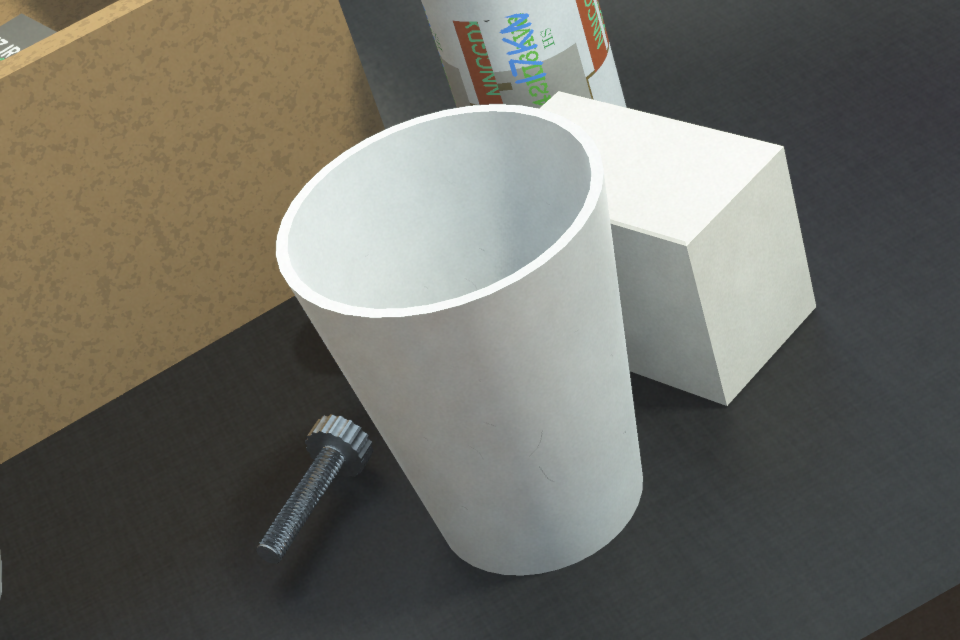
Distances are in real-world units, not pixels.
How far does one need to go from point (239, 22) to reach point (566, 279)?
0.183m

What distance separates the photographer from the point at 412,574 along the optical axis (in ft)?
1.709

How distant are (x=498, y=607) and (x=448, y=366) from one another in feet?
0.285

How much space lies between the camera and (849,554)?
48.4 cm

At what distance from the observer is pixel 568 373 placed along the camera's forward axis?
0.462 m

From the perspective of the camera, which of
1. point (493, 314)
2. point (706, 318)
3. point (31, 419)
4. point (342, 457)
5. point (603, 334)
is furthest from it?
point (31, 419)

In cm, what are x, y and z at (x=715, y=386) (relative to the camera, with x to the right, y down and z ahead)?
(6.7, 1.9, 53.5)

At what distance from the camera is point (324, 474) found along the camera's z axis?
54.5 cm

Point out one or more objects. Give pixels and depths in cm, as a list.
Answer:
- bolt [331,459]: 54.9 cm

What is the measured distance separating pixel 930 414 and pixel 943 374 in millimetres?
16

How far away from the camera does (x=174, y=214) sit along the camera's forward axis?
598 mm

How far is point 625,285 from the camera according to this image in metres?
0.532

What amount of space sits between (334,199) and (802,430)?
5.73 inches

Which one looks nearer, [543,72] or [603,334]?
[603,334]

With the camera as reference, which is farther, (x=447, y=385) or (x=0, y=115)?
(x=0, y=115)

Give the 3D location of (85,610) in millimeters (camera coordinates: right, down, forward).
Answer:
(-115, 84, 545)

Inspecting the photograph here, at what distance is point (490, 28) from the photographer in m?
0.567

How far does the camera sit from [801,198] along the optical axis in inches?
23.70
